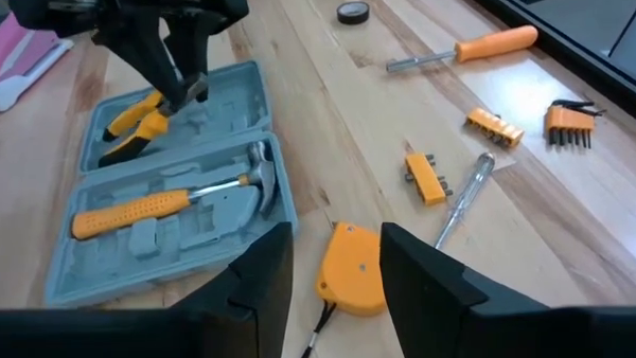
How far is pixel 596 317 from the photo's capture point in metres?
0.037

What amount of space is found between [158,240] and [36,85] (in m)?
0.396

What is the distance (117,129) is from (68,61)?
10.86 inches

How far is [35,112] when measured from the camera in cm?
45.3

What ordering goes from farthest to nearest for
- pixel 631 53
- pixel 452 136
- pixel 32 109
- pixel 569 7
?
pixel 569 7
pixel 631 53
pixel 32 109
pixel 452 136

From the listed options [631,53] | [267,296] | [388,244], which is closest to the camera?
[267,296]

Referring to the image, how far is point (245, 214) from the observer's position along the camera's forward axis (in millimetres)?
286

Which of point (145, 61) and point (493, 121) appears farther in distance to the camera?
point (493, 121)

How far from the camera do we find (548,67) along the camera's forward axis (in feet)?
1.225

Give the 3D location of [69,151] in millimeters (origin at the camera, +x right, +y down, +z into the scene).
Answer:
(-289, -31, 394)

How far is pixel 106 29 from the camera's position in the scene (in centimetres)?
25.8

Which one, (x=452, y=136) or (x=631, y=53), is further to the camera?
(x=631, y=53)

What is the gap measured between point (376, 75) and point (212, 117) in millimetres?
193

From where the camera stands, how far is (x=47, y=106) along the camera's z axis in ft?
1.504

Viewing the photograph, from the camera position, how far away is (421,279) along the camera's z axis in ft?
0.249

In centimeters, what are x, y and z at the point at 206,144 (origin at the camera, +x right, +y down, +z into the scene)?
(-10.8, -3.3, 33.1)

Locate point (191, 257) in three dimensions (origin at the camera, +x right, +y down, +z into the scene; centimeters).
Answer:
(-10.1, 6.3, 27.2)

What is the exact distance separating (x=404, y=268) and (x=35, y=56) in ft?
2.089

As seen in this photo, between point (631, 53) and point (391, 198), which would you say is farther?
point (631, 53)

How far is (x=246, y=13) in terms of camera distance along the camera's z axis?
1.139 ft

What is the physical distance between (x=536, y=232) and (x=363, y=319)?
14.9 cm

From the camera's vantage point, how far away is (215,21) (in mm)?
311

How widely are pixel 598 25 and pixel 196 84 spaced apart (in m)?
2.070
